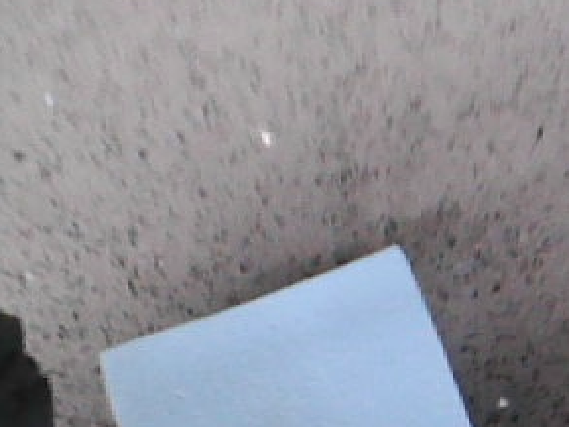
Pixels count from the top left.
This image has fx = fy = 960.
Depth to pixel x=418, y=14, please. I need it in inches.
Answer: 10.1 in
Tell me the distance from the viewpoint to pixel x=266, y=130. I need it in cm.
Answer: 25.3 cm
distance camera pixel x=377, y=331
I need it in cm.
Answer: 17.5 cm
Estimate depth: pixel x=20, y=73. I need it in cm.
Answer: 26.7 cm
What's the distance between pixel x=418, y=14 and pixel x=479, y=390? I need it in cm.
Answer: 10.1 cm
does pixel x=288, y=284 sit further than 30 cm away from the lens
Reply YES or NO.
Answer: NO
